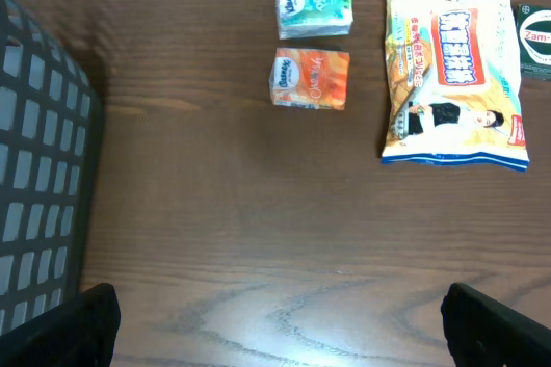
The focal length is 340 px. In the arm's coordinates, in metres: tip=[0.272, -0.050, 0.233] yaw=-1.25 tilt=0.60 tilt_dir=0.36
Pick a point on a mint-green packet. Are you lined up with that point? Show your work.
Mint-green packet: at (312, 16)
Where the gripper would land if lowered vertically: (282, 252)
Gap right in the image ≈ 0.028 m
Gap up in the image ≈ 0.230 m
Image right, in the arm's axes = (cos(yaw), sin(yaw)) = (cos(-1.25), sin(-1.25)) = (0.315, -0.949)
Image up, in the arm's axes = (-sin(yaw), cos(yaw)) = (0.949, 0.315)
Move = gap right × image right + gap up × image up = 0.028 × (0.315, -0.949) + 0.230 × (0.949, 0.315) = (0.227, 0.046) m
New position = tip + move = (0.272, -0.050) + (0.227, 0.046) = (0.499, -0.004) m
Length of the move = √(0.227² + 0.046²) = 0.232 m
Lined up (within 0.02 m)? 0.232 ≥ 0.02, so no
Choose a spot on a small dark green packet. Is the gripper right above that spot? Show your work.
Small dark green packet: at (548, 26)
Where the gripper would land if lowered vertically: (282, 252)
Gap right in the image ≈ 0.256 m
Gap up in the image ≈ 0.217 m
Image right, in the arm's axes = (cos(yaw), sin(yaw)) = (cos(-1.25), sin(-1.25)) = (0.315, -0.949)
Image up, in the arm's axes = (-sin(yaw), cos(yaw)) = (0.949, 0.315)
Move = gap right × image right + gap up × image up = 0.256 × (0.315, -0.949) + 0.217 × (0.949, 0.315) = (0.287, -0.175) m
New position = tip + move = (0.272, -0.050) + (0.287, -0.175) = (0.559, -0.225) m
Length of the move = √(0.287² + (-0.175)²) = 0.336 m
Lined up (within 0.02 m)? 0.336 ≥ 0.02, so no
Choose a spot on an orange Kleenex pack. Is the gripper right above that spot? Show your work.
Orange Kleenex pack: at (310, 72)
Where the gripper would land if lowered vertically: (282, 252)
Gap right in the image ≈ 0.026 m
Gap up in the image ≈ 0.173 m
Image right, in the arm's axes = (cos(yaw), sin(yaw)) = (cos(-1.25), sin(-1.25)) = (0.315, -0.949)
Image up, in the arm's axes = (-sin(yaw), cos(yaw)) = (0.949, 0.315)
Move = gap right × image right + gap up × image up = 0.026 × (0.315, -0.949) + 0.173 × (0.949, 0.315) = (0.172, 0.030) m
New position = tip + move = (0.272, -0.050) + (0.172, 0.030) = (0.444, -0.020) m
Length of the move = √(0.172² + 0.030²) = 0.175 m
Lined up (within 0.02 m)? 0.175 ≥ 0.02, so no
